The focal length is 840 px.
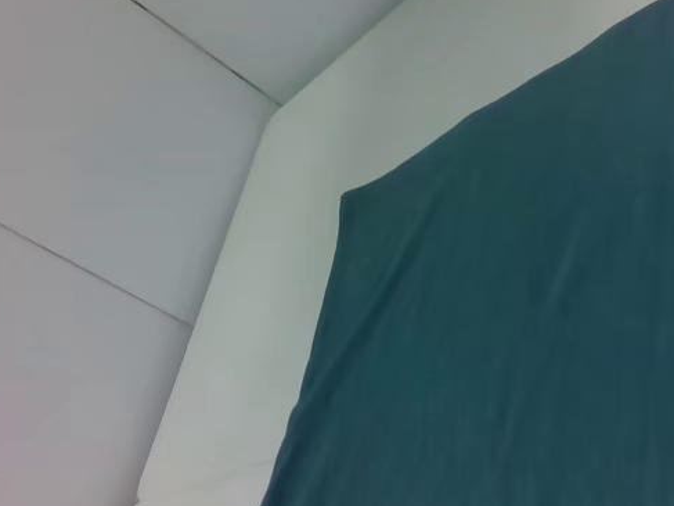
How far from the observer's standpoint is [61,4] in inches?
43.93

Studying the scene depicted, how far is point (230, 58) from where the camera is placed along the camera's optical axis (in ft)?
4.093

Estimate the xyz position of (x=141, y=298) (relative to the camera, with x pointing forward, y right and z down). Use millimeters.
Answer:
(1086, -251, 59)

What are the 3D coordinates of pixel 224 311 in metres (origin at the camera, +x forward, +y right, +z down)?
(1.038, -0.139, 0.072)

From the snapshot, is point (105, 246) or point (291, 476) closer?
point (291, 476)

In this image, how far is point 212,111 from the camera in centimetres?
123.7

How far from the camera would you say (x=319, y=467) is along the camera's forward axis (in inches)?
25.94

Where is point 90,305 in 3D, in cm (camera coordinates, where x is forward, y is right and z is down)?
(103.7, -30.2, 6.4)

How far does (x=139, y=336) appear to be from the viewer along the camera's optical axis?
42.02 inches

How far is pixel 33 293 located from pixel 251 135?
427 millimetres

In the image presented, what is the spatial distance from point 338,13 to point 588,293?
0.739m

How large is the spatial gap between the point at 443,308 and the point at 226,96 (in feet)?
2.390

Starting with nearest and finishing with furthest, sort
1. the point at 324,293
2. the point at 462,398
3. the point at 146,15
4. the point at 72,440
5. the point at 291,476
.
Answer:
the point at 462,398
the point at 291,476
the point at 324,293
the point at 72,440
the point at 146,15

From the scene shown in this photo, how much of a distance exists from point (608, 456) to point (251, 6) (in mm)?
887

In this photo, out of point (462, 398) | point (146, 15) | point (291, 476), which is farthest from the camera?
point (146, 15)

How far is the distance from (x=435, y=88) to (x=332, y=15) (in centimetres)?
33.5

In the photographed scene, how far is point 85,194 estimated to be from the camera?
1075mm

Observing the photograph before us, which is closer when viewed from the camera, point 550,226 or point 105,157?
point 550,226

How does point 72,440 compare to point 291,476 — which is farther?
point 72,440

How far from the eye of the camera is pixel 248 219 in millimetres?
1148

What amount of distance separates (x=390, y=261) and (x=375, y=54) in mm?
422

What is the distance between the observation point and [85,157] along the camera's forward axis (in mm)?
1088

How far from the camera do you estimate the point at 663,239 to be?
48.1cm
